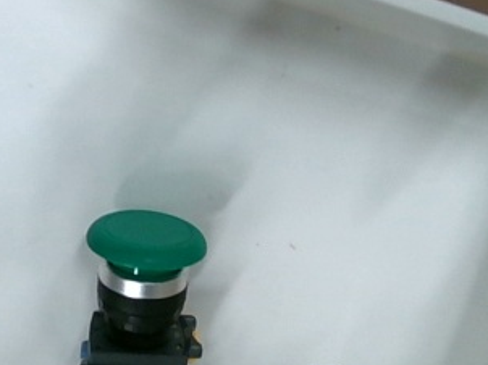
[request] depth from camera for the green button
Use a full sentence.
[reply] The distance from the camera to the green button is 19.4 cm.
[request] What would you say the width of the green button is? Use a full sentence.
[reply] To fit around the green button, the fingers should spread 3.7 cm.
